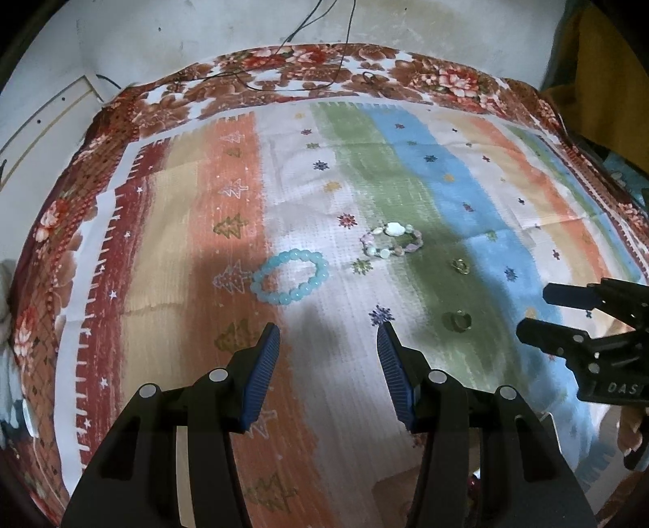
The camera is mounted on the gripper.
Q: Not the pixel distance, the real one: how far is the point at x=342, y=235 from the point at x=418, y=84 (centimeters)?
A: Roughly 70.1 cm.
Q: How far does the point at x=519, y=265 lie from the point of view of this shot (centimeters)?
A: Maybe 26.7 cm.
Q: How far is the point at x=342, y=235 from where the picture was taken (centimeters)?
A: I'd estimate 27.3 cm.
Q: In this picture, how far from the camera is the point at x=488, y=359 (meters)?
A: It's 0.202 m away.
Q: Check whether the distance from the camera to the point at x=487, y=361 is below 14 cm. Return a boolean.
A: False
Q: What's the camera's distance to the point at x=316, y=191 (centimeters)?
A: It's roughly 30.9 cm from the lens.
